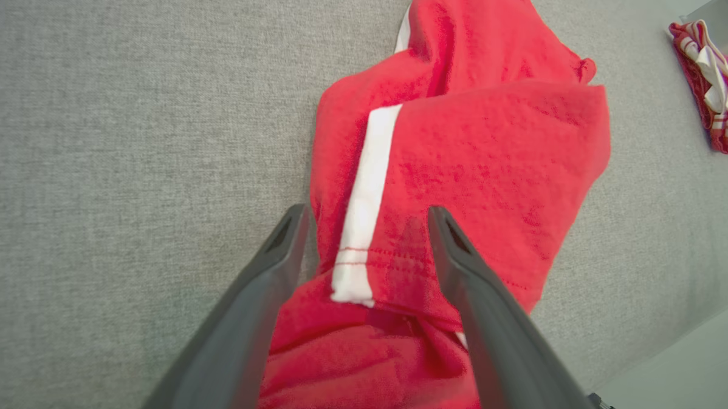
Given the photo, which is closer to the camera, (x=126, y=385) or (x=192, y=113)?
(x=126, y=385)

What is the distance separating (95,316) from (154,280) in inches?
0.95

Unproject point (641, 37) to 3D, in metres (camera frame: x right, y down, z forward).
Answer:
(0.328, -0.198, 0.337)

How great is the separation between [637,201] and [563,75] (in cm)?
13.3

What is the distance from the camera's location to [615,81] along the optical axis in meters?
0.275

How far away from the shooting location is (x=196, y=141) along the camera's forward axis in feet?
0.431

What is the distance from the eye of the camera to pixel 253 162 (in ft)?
0.455

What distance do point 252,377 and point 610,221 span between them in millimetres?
269

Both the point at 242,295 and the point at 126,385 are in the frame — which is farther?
the point at 126,385

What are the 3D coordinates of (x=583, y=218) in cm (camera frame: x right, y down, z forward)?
(15.8, 1.0, 21.4)

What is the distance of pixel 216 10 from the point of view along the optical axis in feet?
0.486

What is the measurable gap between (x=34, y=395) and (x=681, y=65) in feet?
2.118

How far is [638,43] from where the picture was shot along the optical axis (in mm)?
327

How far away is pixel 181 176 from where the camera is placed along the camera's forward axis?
0.127 m

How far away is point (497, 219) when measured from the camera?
0.119 m

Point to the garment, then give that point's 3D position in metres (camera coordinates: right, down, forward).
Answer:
[482, 148], at (0.048, -0.023, 0.119)

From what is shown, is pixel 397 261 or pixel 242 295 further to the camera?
pixel 397 261

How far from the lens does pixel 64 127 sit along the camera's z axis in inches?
4.48
